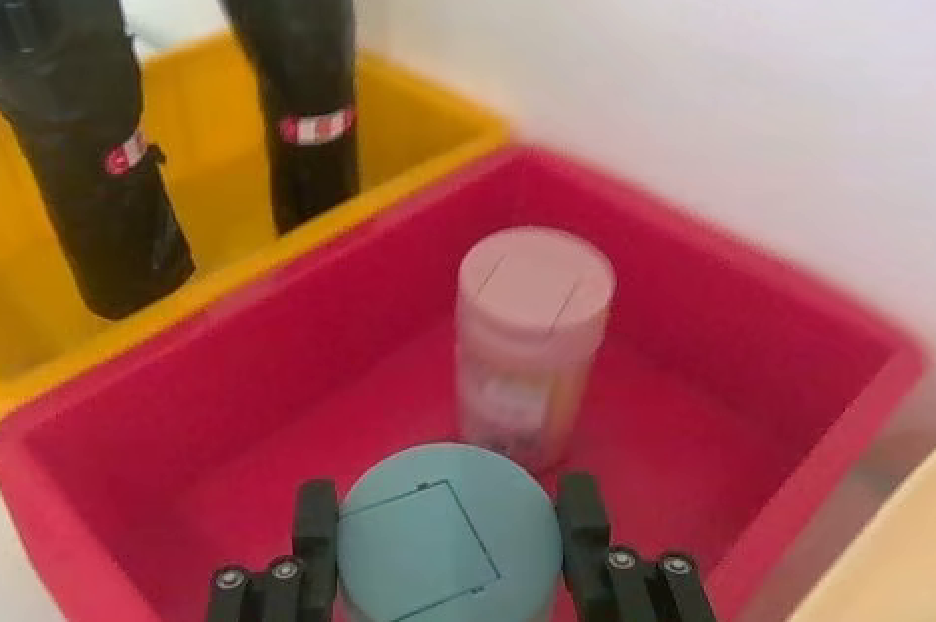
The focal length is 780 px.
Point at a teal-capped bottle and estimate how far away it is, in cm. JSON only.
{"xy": [445, 573], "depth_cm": 14.8}
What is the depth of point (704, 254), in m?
0.283
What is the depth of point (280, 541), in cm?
27.0
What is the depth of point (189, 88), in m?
0.398
